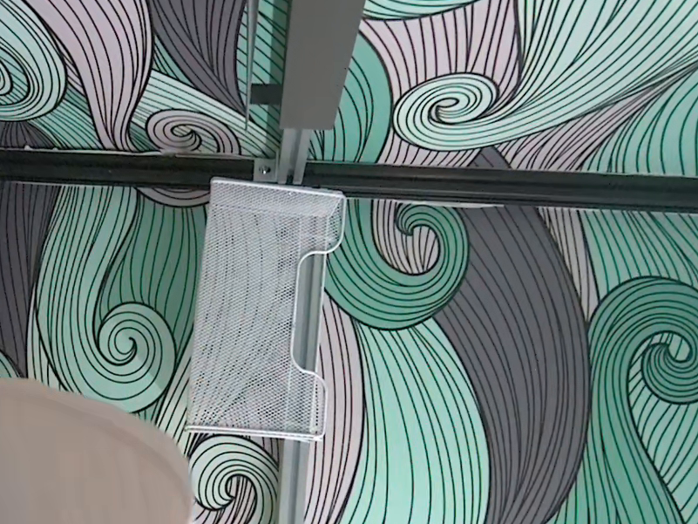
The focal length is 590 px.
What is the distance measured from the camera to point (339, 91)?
378 mm

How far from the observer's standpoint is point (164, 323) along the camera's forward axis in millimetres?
705

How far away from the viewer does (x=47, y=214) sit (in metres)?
0.714

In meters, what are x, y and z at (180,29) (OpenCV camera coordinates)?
(-0.160, -0.199, 0.563)

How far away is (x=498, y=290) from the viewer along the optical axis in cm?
78.7

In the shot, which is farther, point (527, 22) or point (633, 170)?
point (633, 170)

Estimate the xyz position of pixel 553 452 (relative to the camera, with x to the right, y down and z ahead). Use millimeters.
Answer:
(226, 213, 746)

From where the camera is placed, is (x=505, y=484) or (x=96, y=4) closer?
(x=96, y=4)

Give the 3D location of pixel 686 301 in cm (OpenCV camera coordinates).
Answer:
(37.4, 5.5, 82.6)

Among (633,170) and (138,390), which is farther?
(633,170)

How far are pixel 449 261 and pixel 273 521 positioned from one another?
1.198ft

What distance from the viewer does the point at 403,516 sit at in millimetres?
690

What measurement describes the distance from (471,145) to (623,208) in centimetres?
21.2

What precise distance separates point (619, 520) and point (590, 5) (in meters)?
0.503

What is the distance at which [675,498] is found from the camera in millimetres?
758

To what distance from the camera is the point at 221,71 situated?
62.0 centimetres

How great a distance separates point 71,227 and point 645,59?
0.614 m

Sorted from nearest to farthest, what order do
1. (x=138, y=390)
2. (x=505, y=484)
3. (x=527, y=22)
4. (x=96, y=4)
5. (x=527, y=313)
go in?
(x=96, y=4), (x=527, y=22), (x=138, y=390), (x=505, y=484), (x=527, y=313)

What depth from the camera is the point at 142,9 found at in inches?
21.07

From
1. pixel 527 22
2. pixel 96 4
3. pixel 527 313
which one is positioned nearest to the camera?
pixel 96 4

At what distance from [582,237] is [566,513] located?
0.308 metres

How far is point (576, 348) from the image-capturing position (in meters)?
0.786

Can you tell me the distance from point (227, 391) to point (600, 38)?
0.446 m
